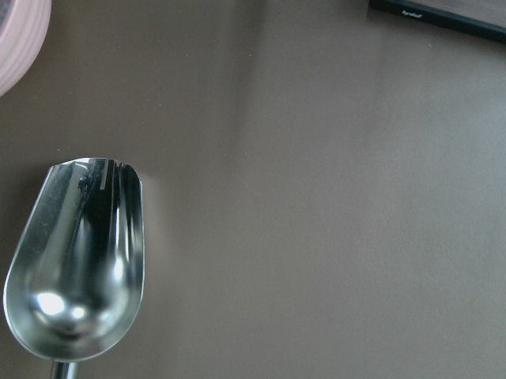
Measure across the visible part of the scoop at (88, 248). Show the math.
Actual size ≈ 14.7 cm
Endpoints: (47, 358), (121, 163)
Size in pixels = √((121 - 47)² + (358 - 163)²) = 209 px
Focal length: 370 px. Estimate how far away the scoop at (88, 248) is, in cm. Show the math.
Distance from the camera = focal length · actual size / size in pixels = 370 · 14.7 / 209 = 26.0 cm
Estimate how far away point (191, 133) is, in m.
0.297
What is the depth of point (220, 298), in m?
0.305
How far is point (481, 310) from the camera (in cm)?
31.4
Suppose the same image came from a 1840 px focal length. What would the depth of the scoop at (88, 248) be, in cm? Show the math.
Distance from the camera = focal length · actual size / size in pixels = 1840 · 14.7 / 209 = 129.4 cm
